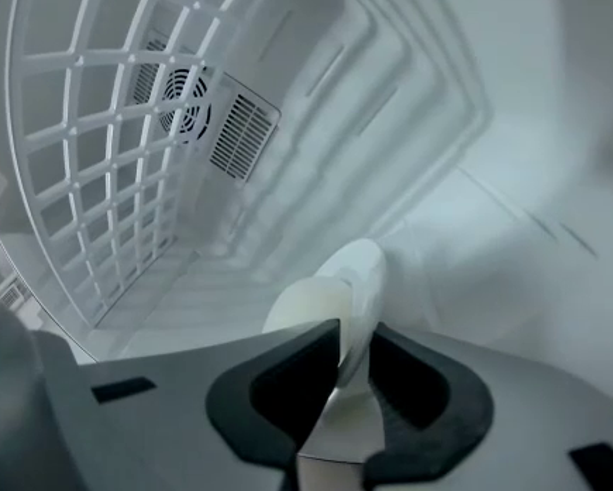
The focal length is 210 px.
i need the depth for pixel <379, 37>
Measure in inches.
About 4.7 in from the camera.

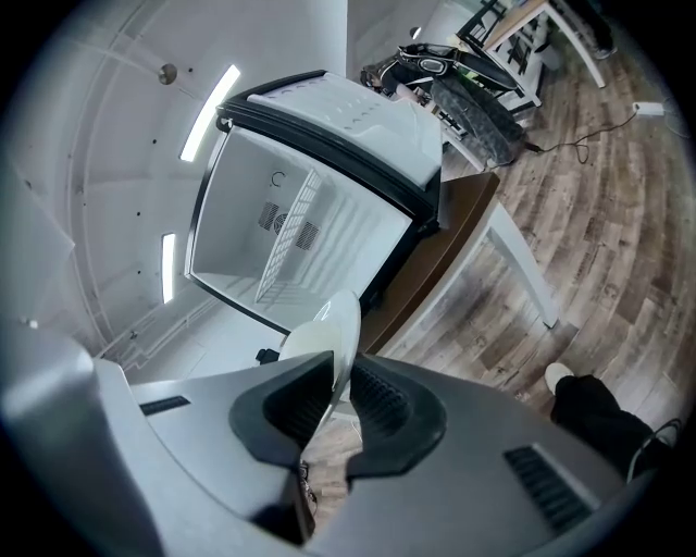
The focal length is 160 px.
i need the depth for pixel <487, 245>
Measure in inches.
About 37.3 in from the camera.

